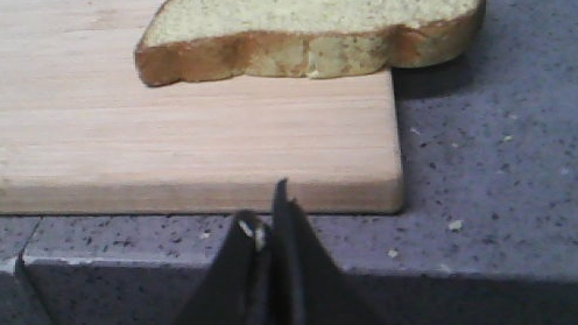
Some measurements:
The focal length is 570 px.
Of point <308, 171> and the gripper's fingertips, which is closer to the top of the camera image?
Point <308, 171>.
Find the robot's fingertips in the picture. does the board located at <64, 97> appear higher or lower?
Higher.
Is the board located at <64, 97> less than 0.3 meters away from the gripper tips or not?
Yes.
